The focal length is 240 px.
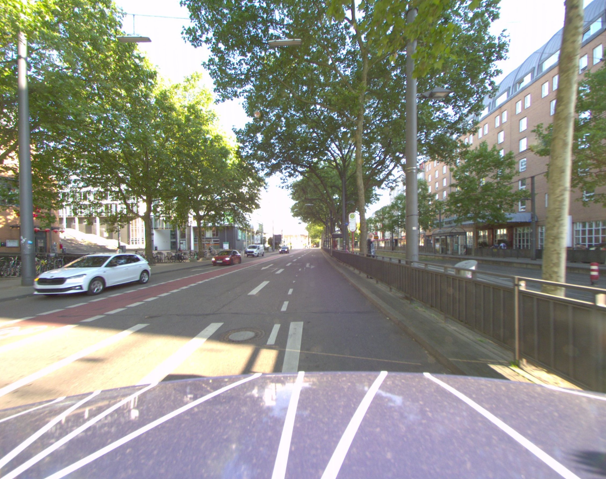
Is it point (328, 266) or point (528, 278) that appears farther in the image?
point (328, 266)

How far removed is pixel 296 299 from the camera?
744 cm

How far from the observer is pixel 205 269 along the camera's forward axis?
62.7ft

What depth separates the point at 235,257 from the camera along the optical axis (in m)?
23.0

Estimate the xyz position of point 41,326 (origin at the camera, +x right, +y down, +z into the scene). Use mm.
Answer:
(-6043, 2008, 5543)

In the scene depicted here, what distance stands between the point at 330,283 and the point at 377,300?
12.9 feet

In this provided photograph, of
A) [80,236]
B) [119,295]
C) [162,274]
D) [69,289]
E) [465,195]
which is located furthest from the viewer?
[80,236]

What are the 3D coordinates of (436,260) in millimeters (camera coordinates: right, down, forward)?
(13021, 2116, 23763)

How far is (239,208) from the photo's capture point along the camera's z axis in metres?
32.3

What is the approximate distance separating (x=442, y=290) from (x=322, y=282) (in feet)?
22.8

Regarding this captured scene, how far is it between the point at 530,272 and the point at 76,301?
21.4 metres

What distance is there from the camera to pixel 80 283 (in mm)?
8025

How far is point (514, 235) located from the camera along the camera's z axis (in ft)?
117

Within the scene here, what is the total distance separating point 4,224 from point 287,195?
33.2 metres

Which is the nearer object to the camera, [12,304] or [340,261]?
[12,304]

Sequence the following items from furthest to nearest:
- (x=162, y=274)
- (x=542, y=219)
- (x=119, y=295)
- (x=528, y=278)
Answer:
(x=542, y=219) > (x=162, y=274) > (x=528, y=278) > (x=119, y=295)

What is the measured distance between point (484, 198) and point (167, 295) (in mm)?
27310

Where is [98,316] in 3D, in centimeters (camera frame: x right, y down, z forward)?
(-531, 201, 623)

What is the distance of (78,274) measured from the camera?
326 inches

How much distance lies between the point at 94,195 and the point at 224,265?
14.2 m

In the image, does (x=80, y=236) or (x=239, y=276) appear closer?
(x=239, y=276)

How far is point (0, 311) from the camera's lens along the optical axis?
7.01 m

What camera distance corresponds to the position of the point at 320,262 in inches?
872
